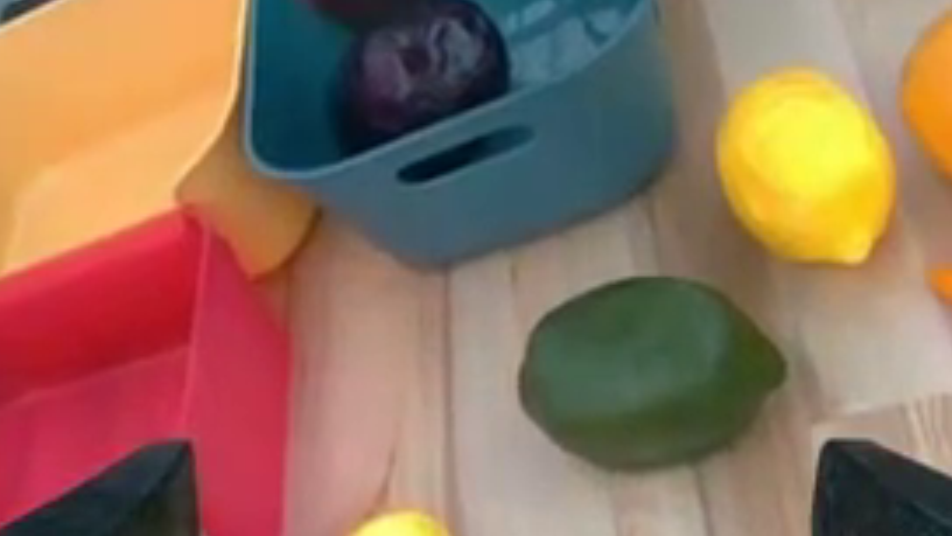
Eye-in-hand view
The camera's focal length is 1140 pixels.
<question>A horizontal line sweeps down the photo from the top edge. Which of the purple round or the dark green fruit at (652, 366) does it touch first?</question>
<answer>the purple round</answer>
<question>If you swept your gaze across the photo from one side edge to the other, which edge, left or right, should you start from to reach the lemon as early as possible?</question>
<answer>right</answer>
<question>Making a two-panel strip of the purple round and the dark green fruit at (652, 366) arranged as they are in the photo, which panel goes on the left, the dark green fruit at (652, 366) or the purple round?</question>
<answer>the purple round</answer>
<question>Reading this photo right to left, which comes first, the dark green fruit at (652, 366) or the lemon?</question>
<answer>the lemon</answer>
